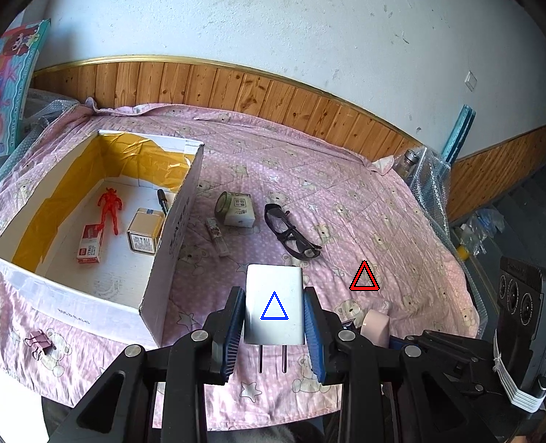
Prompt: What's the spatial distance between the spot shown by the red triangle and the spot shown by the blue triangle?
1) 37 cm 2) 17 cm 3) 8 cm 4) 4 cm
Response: 1) 37 cm

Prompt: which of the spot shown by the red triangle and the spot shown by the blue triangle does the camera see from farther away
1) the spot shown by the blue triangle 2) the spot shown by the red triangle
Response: 2) the spot shown by the red triangle

